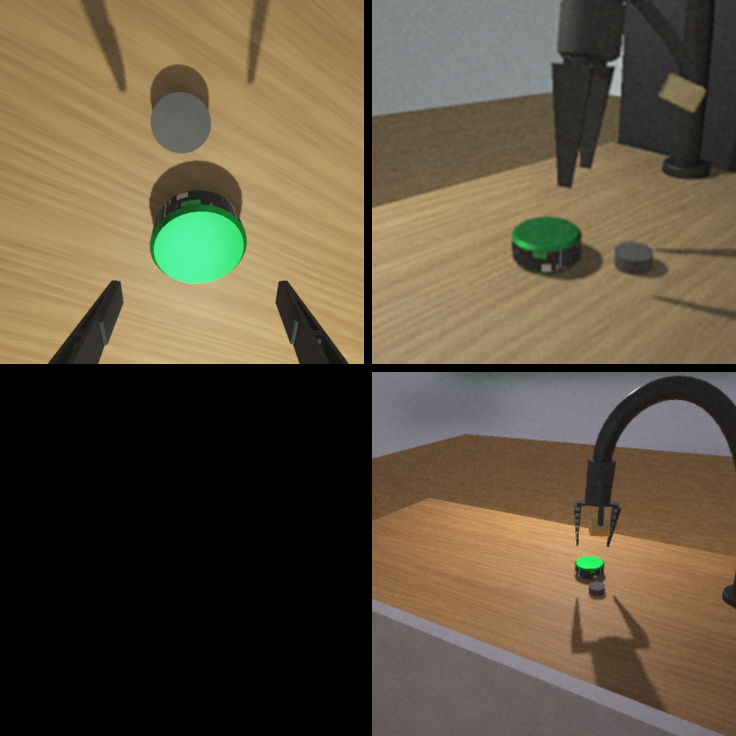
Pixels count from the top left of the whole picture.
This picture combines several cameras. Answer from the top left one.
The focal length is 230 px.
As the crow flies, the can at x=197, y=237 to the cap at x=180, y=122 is 9.4 centimeters.
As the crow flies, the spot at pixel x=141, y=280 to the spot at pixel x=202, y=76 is 21.4 centimeters.
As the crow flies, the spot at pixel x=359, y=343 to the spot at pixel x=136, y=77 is 45.2 centimeters.
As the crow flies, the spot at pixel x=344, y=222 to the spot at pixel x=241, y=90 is 17.7 centimeters.
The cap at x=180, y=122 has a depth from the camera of 16.7 centimeters.
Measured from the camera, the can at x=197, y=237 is 18.9 centimeters away.
